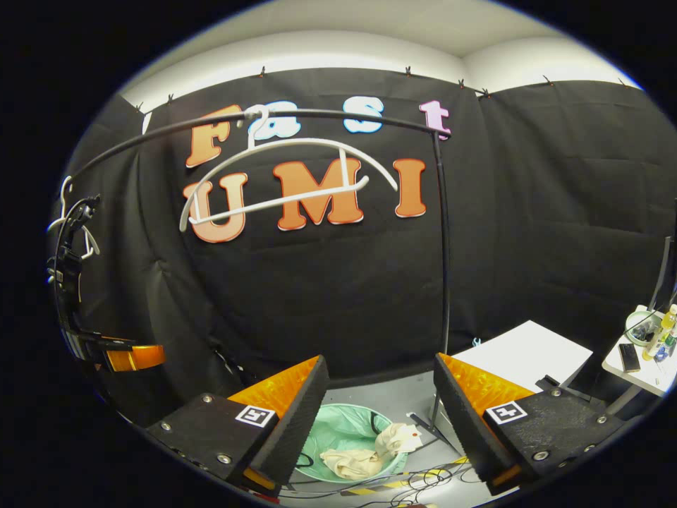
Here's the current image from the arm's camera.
Input: In the actual world, the white drawer cabinet at (530,353) is how far from the point at (527,254) (centimeters)?
Output: About 74.4 cm, straight-line.
Input: In the actual world, the point at (413,179) is how far from the point at (313,237) (centimeters)?
Output: 56.5 cm
Input: Of the point at (433,245) and the white drawer cabinet at (530,353), is the latter farther from the camera?
Output: no
